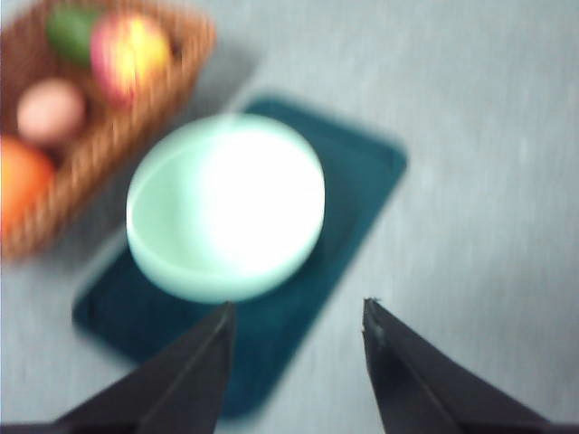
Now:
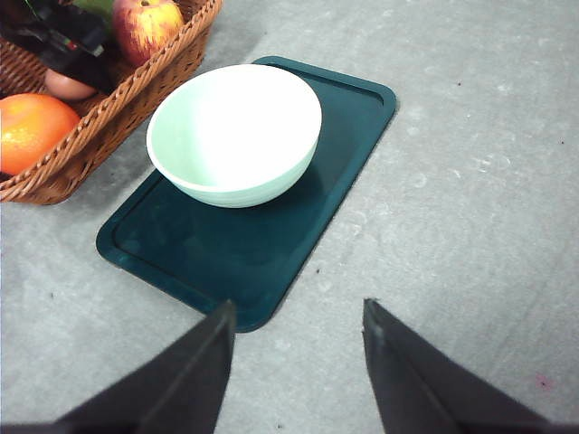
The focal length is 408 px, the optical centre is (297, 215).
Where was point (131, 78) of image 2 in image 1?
[111, 125]
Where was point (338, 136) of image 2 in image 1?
[342, 194]
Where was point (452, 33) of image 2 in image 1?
[473, 69]
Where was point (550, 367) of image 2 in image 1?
out of view
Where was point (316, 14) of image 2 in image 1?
[323, 36]
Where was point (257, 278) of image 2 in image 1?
[245, 368]
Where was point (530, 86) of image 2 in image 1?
[557, 142]
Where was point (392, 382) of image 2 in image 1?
on the gripper
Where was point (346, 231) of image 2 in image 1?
[345, 313]
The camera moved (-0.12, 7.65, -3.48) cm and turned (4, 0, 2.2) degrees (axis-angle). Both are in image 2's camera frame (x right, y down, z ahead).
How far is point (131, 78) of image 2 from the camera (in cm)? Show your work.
Same point in image 1: (111, 125)
Lens distortion: small
With the camera's turn undone = (111, 125) rotated by (-4, 0, -2.2) degrees = (111, 162)
Parallax in y = 162 - 78 = 84 px
Pixels from centre = 162 - 215 = -53 px
Depth = (focal length * move down - pixels from centre * move ahead) / parallax = (408 * 7.65 - (-53) * (-3.48)) / 84 = (3121.2 - 184.44) / 84 = 2936.76 / 84 = 35.0 cm
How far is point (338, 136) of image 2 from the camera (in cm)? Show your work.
Same point in image 1: (342, 194)
Lens distortion: small
With the camera's turn undone = (342, 194) rotated by (-4, 0, -2.2) degrees = (342, 221)
Parallax in y = 221 - 136 = 85 px
Pixels from centre = 221 - 215 = 6 px
Depth = (focal length * move down - pixels from centre * move ahead) / parallax = (408 * 7.65 - 6 * (-3.48)) / 85 = (3121.2 - (-20.88)) / 85 = 3142.08 / 85 = 37.0 cm
